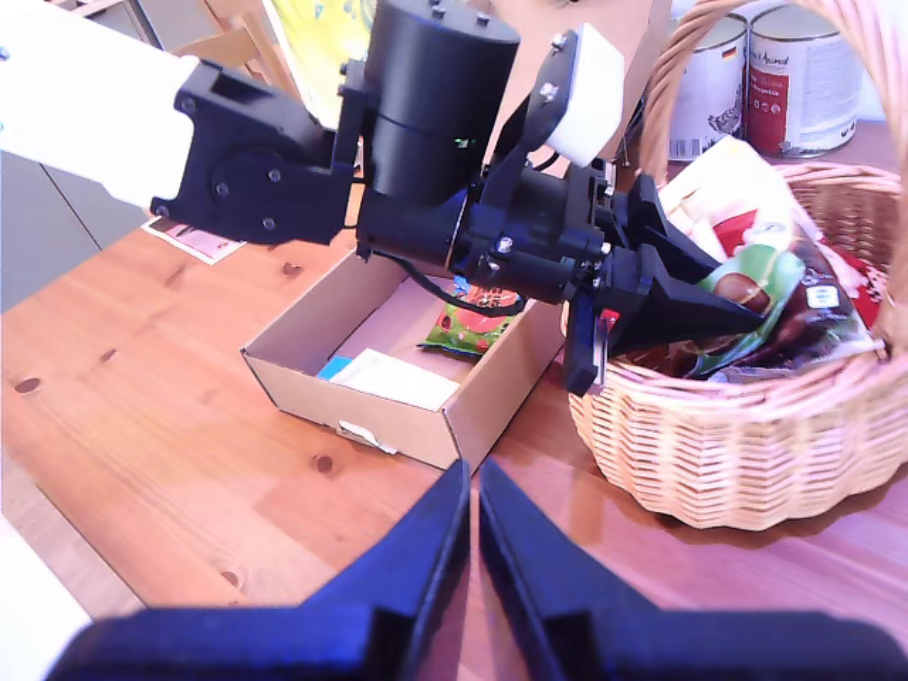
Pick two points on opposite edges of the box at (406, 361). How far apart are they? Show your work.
Actual span ≈ 21.1 cm
Edge pixels: (271, 324), (527, 394)
Span in pixels = √((527 − 271)² + (394 − 324)²) = 265 px
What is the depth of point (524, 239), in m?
0.29
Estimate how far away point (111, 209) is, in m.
2.03
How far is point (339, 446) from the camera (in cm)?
49.1
